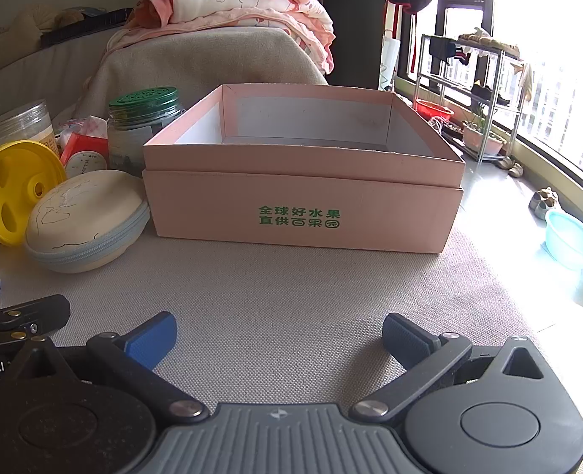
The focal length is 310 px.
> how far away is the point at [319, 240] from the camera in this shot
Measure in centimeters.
20.1 cm
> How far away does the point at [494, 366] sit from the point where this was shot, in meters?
0.066 m
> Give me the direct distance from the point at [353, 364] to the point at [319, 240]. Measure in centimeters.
8.6 cm
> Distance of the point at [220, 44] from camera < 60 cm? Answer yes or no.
Yes
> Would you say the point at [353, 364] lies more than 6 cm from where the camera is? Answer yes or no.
Yes
